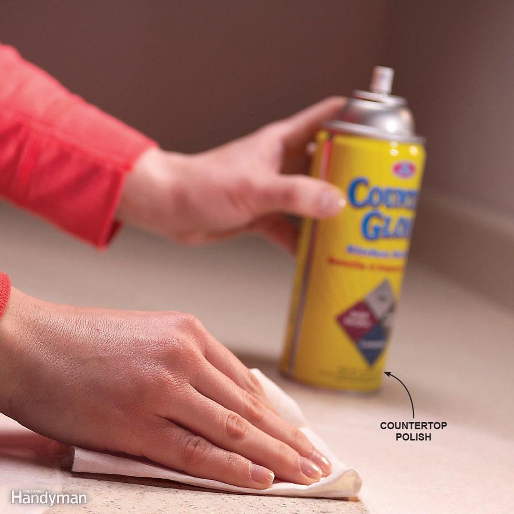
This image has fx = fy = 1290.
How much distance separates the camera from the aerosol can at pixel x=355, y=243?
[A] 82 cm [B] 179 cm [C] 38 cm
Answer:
A
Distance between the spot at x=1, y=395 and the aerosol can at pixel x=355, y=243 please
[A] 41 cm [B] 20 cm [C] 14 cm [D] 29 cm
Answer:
D
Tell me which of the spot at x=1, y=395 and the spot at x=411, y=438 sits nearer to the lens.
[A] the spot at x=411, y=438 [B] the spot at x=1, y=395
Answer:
B
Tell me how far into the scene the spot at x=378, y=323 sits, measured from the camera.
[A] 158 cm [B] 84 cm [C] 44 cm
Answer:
B
